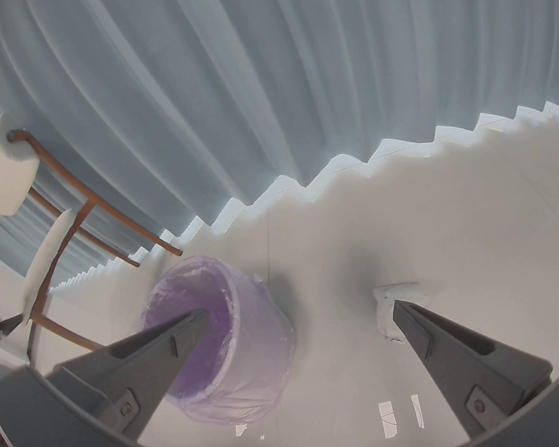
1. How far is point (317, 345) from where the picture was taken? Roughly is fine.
Approx. 379 mm
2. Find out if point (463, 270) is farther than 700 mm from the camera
No
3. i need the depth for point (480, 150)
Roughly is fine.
Approx. 406 mm
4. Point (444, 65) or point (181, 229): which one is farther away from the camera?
Point (181, 229)
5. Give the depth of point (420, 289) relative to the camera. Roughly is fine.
Approx. 328 mm
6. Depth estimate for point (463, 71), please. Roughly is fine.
Approx. 302 mm
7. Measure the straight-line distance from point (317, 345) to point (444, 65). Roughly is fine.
Approx. 746 mm
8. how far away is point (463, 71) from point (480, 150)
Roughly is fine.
Approx. 251 mm
